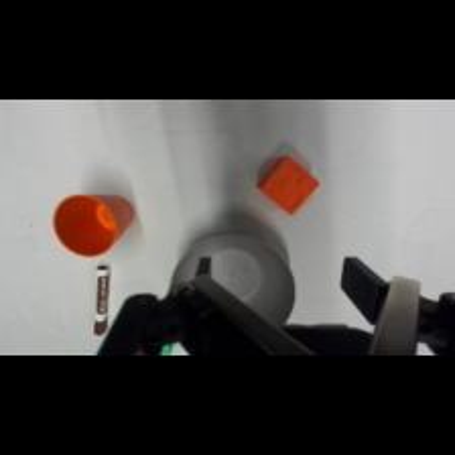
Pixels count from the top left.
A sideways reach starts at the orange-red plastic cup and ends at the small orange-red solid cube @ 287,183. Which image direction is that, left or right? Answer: Right
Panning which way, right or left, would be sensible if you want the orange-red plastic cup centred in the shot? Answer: Left
